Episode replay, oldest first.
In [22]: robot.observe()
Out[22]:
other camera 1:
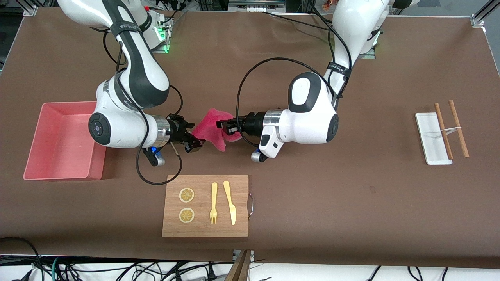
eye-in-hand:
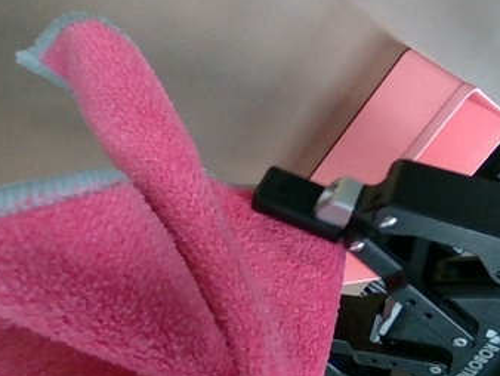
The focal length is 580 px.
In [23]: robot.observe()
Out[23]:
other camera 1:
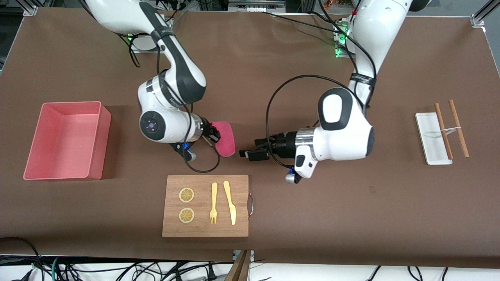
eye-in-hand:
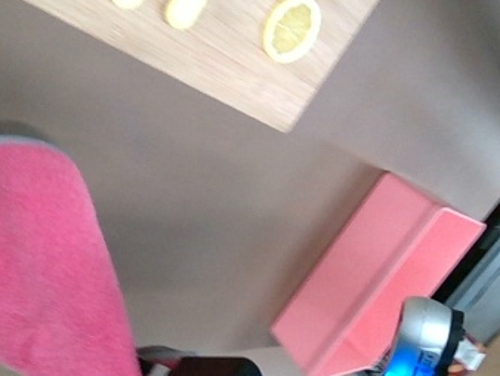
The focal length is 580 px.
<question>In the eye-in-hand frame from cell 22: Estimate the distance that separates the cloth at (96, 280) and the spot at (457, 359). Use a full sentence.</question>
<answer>distance from the cloth at (96, 280) to the spot at (457, 359) is roughly 15.7 centimetres</answer>
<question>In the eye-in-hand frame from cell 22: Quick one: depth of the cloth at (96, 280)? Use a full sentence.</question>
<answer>The camera is separated from the cloth at (96, 280) by 13.8 centimetres.</answer>
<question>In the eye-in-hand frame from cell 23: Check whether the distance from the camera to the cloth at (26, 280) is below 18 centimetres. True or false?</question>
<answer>False.</answer>
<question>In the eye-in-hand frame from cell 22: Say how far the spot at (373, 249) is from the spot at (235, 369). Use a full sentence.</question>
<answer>Between the spot at (373, 249) and the spot at (235, 369), the distance is 7.8 centimetres.</answer>
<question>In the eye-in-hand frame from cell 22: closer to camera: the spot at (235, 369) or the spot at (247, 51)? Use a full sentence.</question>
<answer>Comparing the spot at (235, 369) and the spot at (247, 51), the smaller distance from the camera belongs to the spot at (235, 369).</answer>
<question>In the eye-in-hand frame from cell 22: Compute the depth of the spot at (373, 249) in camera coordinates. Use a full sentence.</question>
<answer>Seen from the camera, the spot at (373, 249) lies at a depth of 20.3 centimetres.</answer>
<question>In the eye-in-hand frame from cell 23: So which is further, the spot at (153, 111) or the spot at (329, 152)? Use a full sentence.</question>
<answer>Given the spot at (153, 111) and the spot at (329, 152), the farther one from the lens is the spot at (329, 152).</answer>
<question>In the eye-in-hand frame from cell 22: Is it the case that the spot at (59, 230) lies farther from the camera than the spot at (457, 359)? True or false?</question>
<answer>False.</answer>
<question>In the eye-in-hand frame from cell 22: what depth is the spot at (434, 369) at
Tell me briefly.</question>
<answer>The spot at (434, 369) is at a depth of 22.8 centimetres.</answer>
